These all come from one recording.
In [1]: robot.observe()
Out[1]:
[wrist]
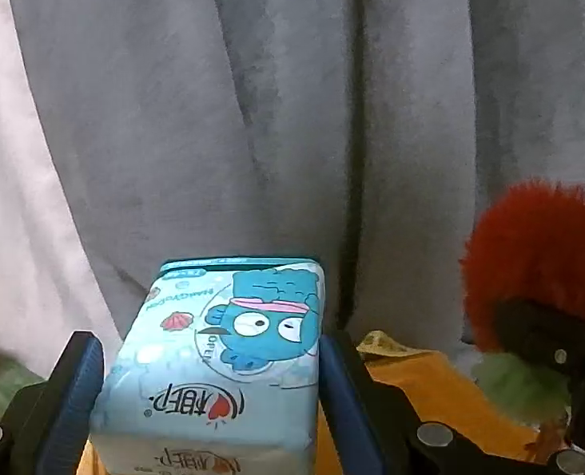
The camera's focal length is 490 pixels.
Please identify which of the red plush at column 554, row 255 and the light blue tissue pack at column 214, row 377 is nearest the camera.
light blue tissue pack
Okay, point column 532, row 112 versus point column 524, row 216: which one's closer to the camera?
point column 524, row 216
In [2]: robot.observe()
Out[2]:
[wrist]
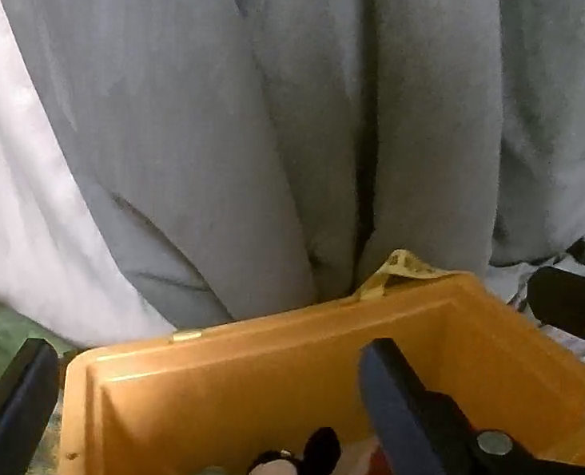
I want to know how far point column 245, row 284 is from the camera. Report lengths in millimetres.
350
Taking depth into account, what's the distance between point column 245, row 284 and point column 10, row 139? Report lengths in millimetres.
204
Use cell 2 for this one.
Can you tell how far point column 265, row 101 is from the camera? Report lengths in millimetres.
294
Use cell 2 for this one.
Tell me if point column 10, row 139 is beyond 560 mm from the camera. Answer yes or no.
no
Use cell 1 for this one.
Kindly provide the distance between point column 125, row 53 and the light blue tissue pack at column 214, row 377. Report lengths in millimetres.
249
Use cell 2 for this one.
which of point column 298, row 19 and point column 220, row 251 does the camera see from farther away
point column 220, row 251
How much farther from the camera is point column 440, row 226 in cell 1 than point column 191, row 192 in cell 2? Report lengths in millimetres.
80
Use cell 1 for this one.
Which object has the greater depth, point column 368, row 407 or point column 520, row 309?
point column 520, row 309
